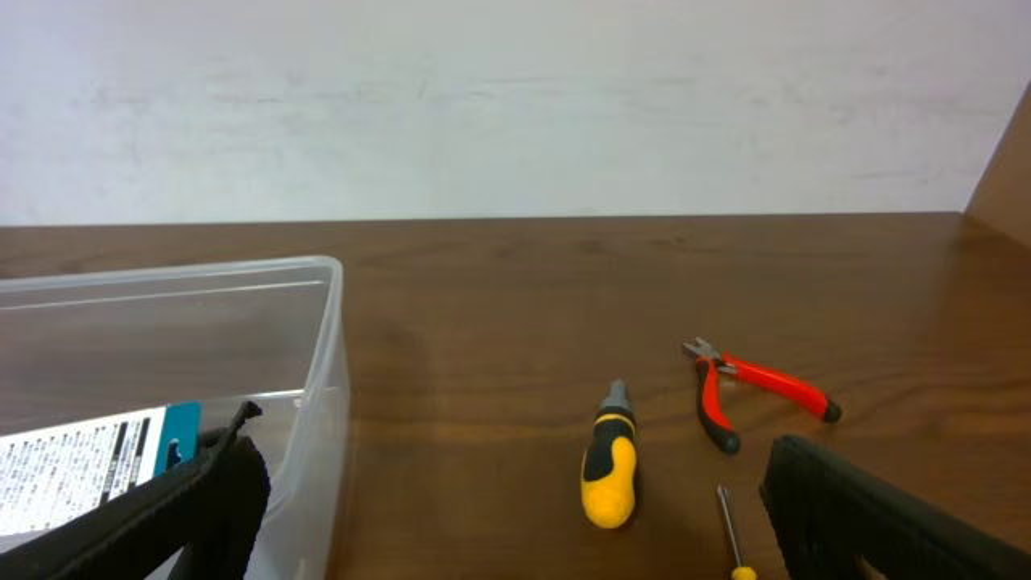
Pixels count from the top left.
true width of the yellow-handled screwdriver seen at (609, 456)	26 millimetres
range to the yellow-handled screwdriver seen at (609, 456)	273 millimetres
